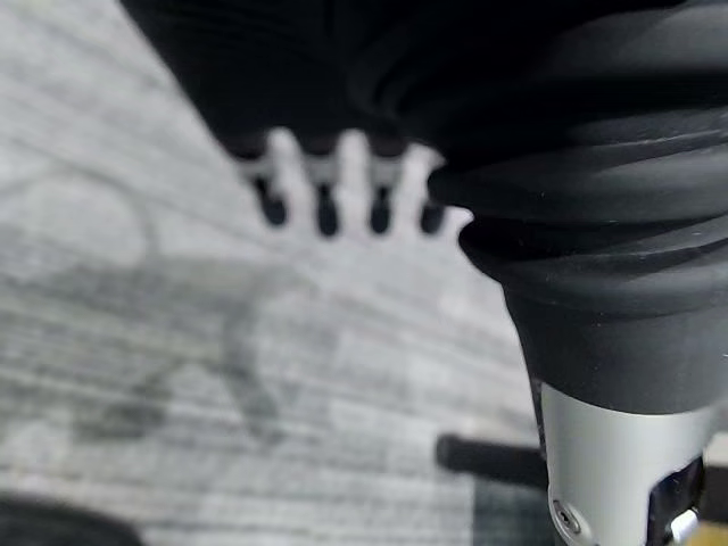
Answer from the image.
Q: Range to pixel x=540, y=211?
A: Depth: 6.5 centimetres.
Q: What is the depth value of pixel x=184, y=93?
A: Roughly 8.5 centimetres.
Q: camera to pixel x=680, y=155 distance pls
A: 5.6 centimetres or so.
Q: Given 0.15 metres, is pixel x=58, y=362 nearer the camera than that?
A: No
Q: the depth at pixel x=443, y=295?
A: It's about 46.5 centimetres away.
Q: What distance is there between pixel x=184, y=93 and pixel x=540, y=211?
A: Best guess: 8.5 centimetres.
